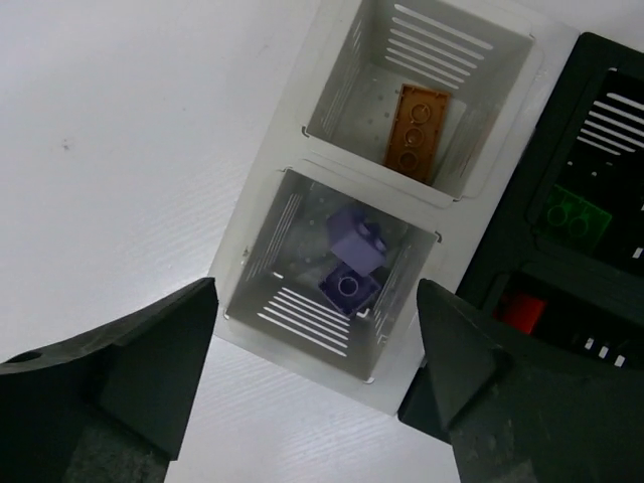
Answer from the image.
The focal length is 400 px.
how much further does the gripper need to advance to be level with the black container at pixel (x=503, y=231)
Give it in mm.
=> Around 32 millimetres
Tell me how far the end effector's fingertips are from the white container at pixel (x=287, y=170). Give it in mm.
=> Around 58 millimetres
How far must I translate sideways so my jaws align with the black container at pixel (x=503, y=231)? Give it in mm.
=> 81 millimetres to the right
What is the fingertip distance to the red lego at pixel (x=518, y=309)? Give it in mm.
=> Around 138 millimetres
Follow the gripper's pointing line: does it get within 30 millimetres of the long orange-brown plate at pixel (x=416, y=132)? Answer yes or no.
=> No
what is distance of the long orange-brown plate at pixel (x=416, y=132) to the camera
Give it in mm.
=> Around 263 millimetres
